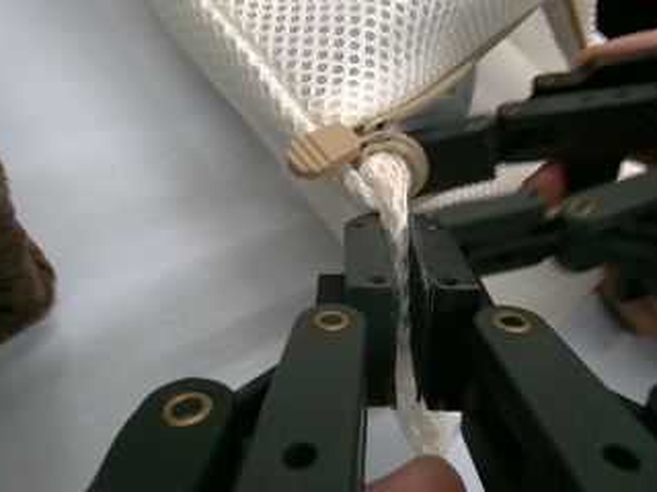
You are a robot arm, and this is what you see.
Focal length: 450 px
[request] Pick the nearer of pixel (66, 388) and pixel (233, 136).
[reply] Pixel (66, 388) is nearer.
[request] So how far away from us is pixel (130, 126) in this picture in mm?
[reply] 151 mm, roughly.
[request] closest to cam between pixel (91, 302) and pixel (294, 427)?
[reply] I'd say pixel (294, 427).
